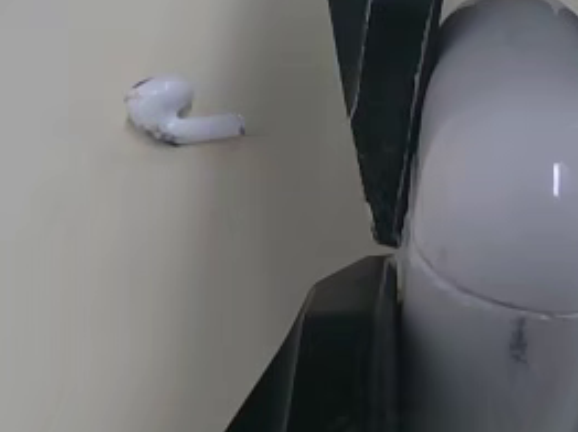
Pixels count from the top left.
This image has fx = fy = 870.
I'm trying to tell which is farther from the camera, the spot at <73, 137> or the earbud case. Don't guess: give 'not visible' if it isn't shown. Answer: The spot at <73, 137>
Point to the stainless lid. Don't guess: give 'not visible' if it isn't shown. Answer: not visible
